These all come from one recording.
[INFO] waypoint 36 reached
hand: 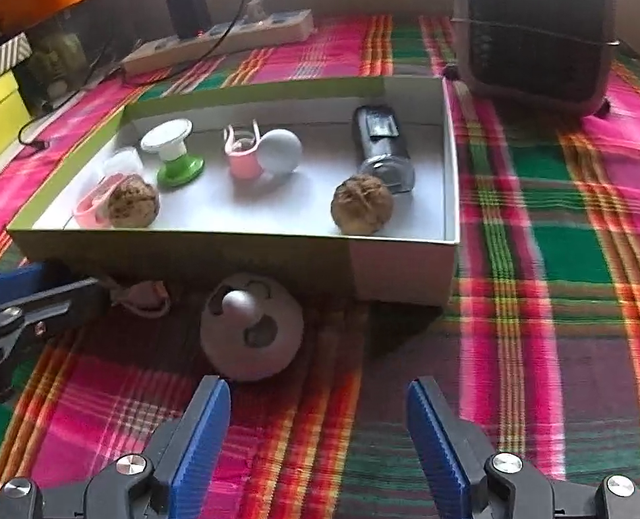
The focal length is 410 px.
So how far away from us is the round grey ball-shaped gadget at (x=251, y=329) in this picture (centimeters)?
13.9 cm
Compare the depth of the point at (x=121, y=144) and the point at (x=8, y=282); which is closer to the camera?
the point at (x=8, y=282)
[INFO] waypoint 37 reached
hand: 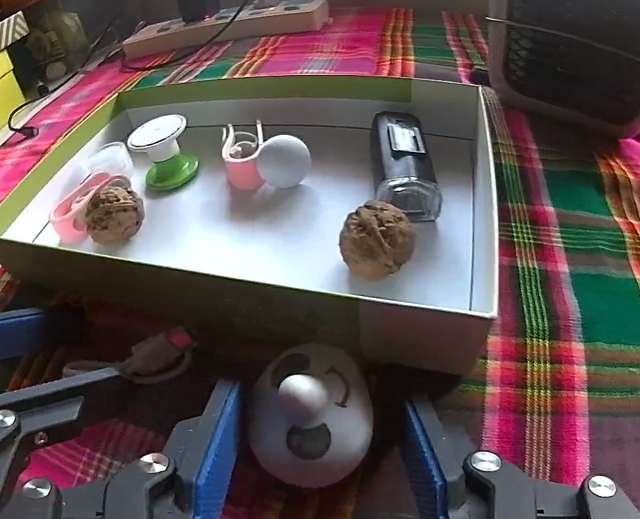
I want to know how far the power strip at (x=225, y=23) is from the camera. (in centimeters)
39.3 cm
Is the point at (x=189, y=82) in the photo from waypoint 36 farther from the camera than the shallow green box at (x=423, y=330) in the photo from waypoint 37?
yes
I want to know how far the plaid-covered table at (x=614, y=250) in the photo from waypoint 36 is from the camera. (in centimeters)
16.0 cm
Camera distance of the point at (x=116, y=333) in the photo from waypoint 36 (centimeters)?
17.0 cm
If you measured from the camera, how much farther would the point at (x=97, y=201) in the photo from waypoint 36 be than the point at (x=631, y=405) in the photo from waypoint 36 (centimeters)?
10.5 cm
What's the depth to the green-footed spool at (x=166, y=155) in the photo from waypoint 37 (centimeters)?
20.0 cm
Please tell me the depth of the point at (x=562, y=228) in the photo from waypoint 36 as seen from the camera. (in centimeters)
17.4 cm
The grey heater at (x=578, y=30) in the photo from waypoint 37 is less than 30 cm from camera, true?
yes
